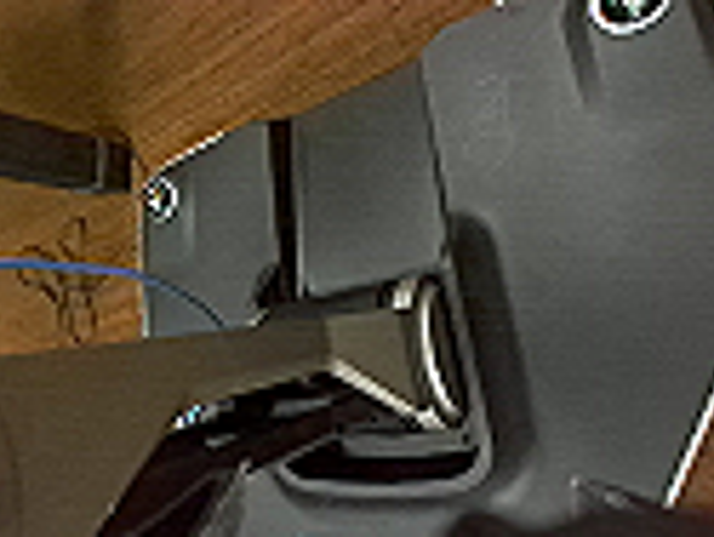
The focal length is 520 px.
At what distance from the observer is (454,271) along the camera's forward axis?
0.409 metres

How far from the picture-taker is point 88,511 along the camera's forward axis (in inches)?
5.99

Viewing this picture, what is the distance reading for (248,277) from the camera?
1.879 ft

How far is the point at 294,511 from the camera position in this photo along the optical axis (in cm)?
51.0

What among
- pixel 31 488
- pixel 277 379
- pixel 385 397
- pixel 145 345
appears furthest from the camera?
pixel 385 397

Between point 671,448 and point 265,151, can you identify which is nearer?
point 671,448

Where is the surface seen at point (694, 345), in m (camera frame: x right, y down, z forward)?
(0.229, 0.053, 0.364)

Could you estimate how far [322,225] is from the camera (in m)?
0.575

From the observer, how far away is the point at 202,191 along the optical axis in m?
0.631

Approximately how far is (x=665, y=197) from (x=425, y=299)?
0.622 ft

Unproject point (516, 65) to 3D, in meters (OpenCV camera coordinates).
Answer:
(0.138, -0.176, 0.454)

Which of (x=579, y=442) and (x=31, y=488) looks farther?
(x=579, y=442)

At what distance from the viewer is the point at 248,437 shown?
25.0 centimetres

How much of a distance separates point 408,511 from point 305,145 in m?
0.409

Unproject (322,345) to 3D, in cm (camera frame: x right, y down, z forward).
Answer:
(-2.0, 4.5, 30.3)

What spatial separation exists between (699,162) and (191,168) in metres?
0.529

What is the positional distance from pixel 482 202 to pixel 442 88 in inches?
4.76

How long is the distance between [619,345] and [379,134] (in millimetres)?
317

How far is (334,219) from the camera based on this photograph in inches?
22.39

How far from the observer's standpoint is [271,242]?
22.22 inches

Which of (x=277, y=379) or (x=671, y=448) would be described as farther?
(x=671, y=448)

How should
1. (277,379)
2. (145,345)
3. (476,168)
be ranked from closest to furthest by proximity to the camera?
(145,345) → (277,379) → (476,168)

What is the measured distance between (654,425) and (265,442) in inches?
10.96
